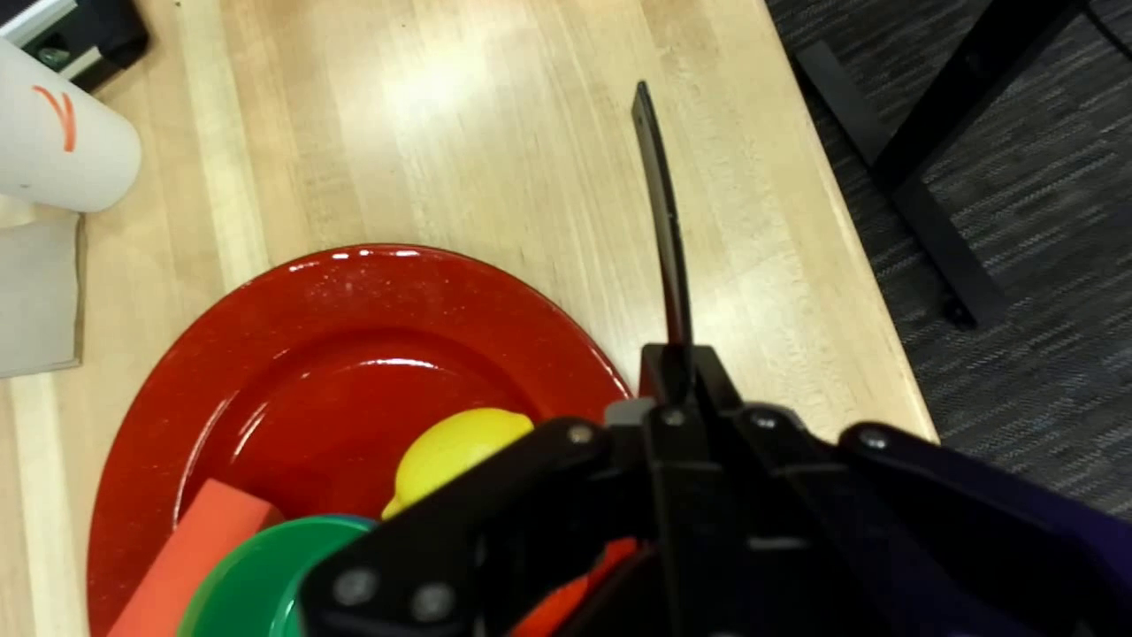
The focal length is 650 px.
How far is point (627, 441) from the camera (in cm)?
12.6
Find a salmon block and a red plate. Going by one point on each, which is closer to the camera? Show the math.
Salmon block: pixel (189, 557), depth ~ 26.0 cm
Red plate: pixel (397, 295), depth ~ 29.5 cm
Compare the depths: 26.0 < 29.5
Closer: salmon block
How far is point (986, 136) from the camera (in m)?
1.300
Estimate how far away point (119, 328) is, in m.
0.336
